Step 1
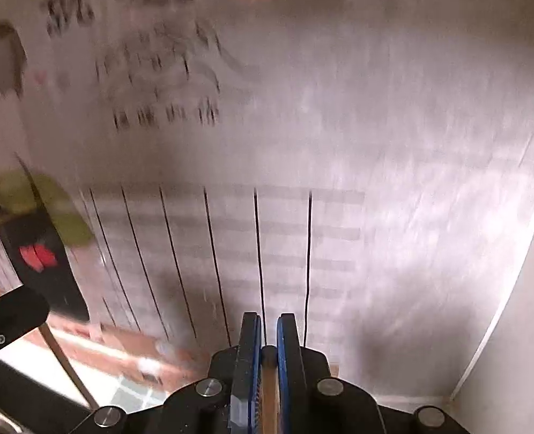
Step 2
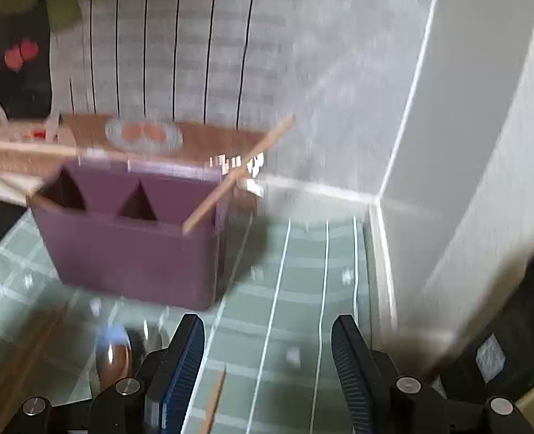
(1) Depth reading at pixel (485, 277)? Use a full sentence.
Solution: The z-distance from the camera to pixel (485, 277) is 7.8 inches.
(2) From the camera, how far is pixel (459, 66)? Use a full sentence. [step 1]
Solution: By my estimate, pixel (459, 66) is 6.7 inches from the camera.
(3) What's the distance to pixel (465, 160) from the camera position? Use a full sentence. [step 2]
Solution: The camera is separated from pixel (465, 160) by 7.4 inches.
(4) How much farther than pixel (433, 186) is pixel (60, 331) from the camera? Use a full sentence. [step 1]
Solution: Along the optical axis, pixel (60, 331) is offset behind pixel (433, 186) by 9.0 inches.
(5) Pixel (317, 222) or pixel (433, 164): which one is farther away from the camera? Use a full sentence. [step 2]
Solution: As for pixel (317, 222) and pixel (433, 164), the farther away is pixel (317, 222).
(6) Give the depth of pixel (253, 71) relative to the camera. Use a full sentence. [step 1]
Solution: The camera is separated from pixel (253, 71) by 8.1 inches.
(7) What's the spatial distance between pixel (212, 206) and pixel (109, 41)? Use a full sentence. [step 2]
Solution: Taking depth into account, pixel (212, 206) and pixel (109, 41) are 10.3 inches apart.
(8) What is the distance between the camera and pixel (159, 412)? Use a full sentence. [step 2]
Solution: Along the camera's viewing axis, pixel (159, 412) is 2.5 inches out.
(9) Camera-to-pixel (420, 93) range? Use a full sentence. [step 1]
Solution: Pixel (420, 93) is at a depth of 7.3 inches.
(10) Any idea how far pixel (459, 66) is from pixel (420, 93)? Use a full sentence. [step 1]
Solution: A straight line from pixel (459, 66) to pixel (420, 93) would be 1.3 inches long.
